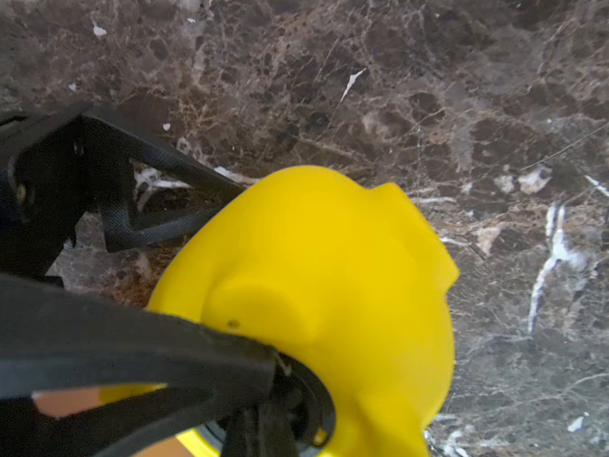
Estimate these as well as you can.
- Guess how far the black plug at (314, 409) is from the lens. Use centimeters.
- 8.6 cm
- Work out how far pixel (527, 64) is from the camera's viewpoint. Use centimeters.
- 17.2 cm
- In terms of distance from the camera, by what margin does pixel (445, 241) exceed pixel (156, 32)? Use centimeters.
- 3.7 cm
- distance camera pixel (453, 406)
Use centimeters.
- 20.5 cm
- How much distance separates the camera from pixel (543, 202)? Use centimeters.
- 18.7 cm
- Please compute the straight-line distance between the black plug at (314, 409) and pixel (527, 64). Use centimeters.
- 18.7 cm
